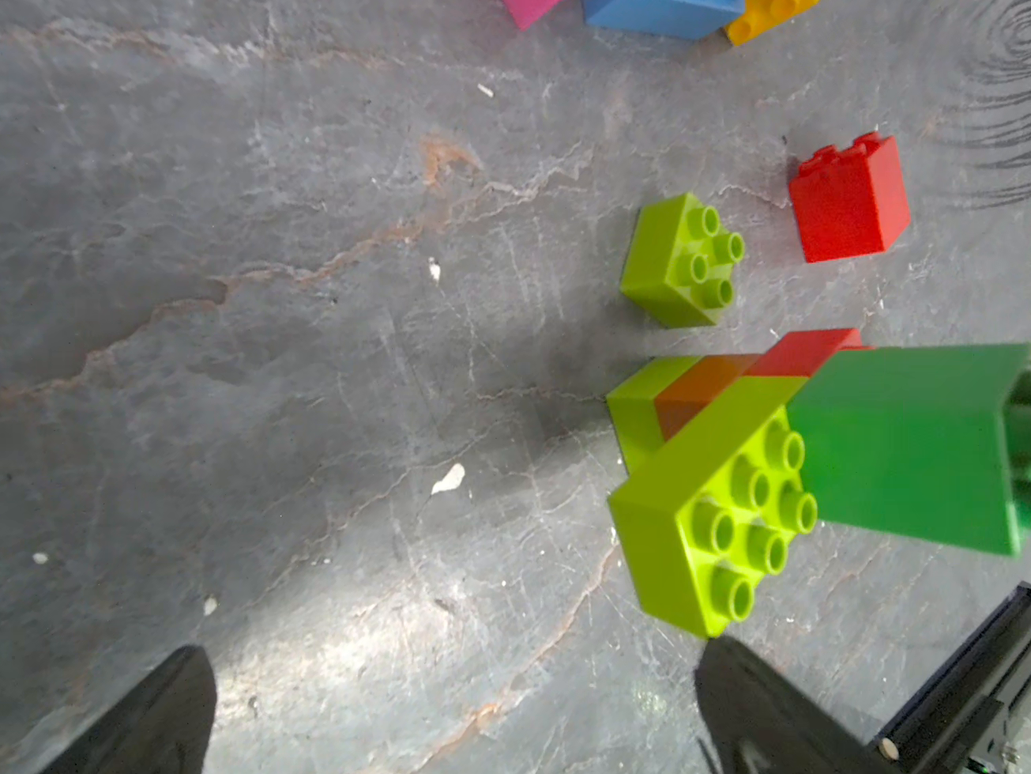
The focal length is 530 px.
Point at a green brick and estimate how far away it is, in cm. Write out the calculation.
Pixel: (683, 254)
Edge pixels: (630, 247), (731, 274)
Apparent size = √((731 − 630)² + (274 − 247)²) = 105 px
Actual size ≈ 3.6 cm
Depth = focal length × actual size / apparent size = 530 × 3.6 / 105 = 18.2 cm
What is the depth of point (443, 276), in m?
0.15
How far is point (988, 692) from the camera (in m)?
0.41
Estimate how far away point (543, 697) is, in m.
0.17
